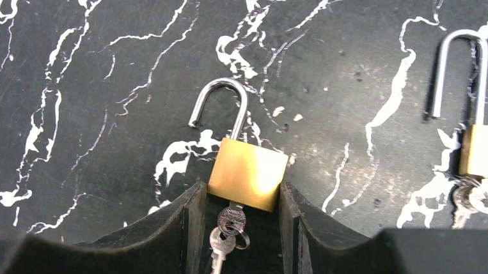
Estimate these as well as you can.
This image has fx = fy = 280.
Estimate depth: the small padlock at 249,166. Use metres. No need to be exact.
0.14m
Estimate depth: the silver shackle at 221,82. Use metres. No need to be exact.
0.16m
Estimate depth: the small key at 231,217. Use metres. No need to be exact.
0.15m
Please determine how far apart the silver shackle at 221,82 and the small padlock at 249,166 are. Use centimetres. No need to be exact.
5cm
